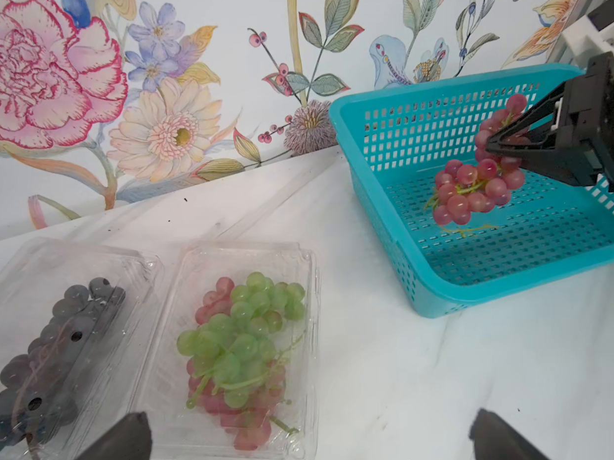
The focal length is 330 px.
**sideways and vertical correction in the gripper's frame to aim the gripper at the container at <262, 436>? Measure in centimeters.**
Left by 3.9 cm and down by 15.1 cm.

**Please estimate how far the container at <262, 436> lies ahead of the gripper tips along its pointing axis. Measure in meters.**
0.104 m.

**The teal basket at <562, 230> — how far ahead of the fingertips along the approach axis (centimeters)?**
30.1 cm.

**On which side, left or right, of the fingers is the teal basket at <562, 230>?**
Right.

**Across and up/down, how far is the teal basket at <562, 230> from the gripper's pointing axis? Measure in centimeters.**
Right by 30.1 cm and down by 7.8 cm.

